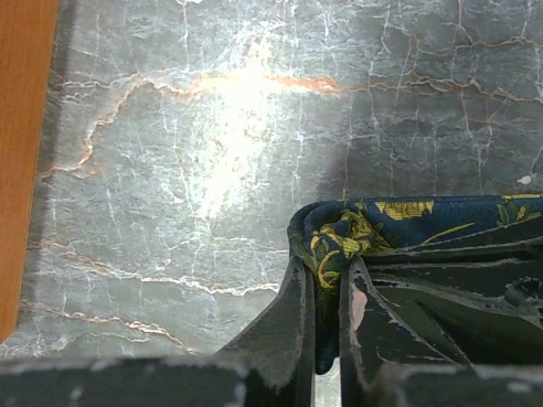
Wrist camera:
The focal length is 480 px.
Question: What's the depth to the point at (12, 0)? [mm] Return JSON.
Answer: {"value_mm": 158}

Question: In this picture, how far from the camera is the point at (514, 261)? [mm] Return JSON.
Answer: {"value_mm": 117}

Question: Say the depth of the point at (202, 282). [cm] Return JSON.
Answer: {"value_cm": 20.5}

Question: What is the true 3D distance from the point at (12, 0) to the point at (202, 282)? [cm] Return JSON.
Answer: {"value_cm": 11.8}

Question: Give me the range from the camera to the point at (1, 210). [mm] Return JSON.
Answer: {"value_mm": 186}

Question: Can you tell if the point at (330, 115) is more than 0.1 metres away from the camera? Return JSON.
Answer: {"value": true}

